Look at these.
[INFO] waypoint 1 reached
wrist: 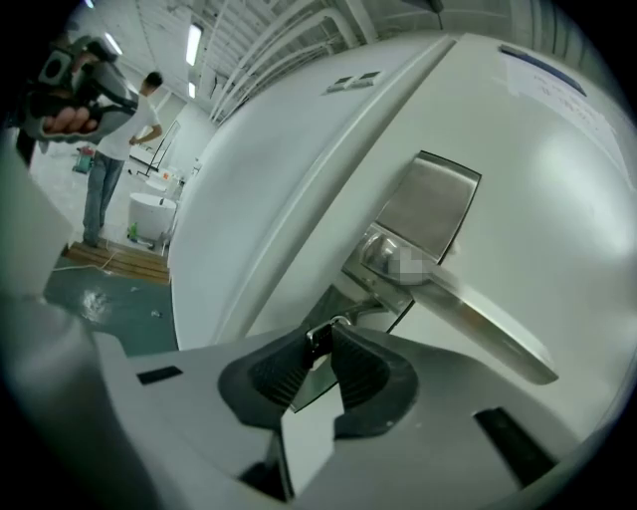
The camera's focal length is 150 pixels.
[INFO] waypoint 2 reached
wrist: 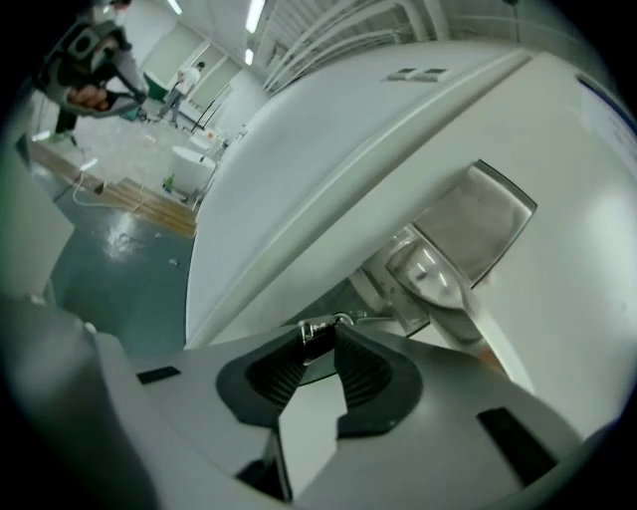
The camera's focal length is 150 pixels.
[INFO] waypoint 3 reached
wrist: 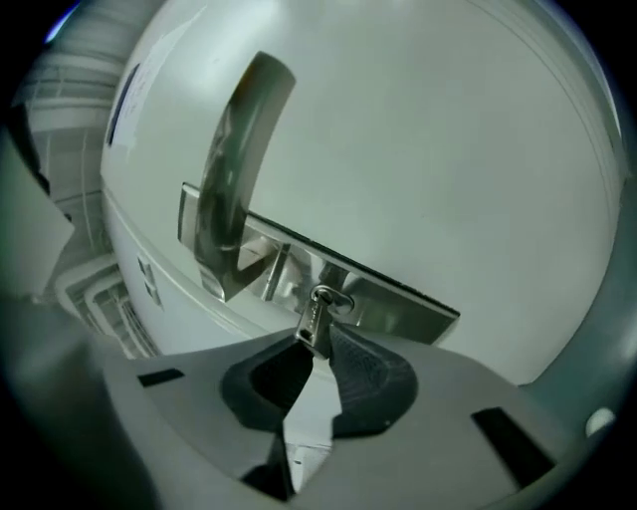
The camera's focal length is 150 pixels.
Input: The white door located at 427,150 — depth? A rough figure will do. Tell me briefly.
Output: Maybe 9 centimeters.
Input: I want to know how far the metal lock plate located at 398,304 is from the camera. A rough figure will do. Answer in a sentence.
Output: Its depth is about 12 centimeters.
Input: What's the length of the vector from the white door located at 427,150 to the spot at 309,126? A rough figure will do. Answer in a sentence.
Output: They're about 9 centimeters apart.
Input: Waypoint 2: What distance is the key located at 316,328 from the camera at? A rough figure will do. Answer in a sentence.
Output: I'd estimate 10 centimeters.
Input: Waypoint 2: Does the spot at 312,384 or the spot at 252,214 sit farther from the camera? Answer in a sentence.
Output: The farther one is the spot at 252,214.
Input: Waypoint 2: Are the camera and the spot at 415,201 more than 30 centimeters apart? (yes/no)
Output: No
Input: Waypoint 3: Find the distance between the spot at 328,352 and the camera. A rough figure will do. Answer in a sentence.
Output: The camera is 10 centimeters from the spot at 328,352.
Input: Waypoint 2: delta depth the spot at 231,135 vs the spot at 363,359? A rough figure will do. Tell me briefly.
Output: By about 268 centimeters.
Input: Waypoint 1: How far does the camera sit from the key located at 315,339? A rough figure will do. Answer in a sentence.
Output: It's roughly 10 centimeters from the lens.
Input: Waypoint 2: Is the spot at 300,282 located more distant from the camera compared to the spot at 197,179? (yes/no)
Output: No
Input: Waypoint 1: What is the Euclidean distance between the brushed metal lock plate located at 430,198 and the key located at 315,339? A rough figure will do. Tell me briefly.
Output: Estimated: 16 centimeters.
